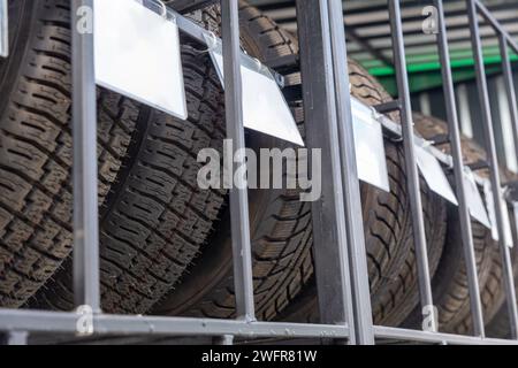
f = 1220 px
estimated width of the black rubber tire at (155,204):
0.18 m
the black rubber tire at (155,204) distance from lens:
2.14 m
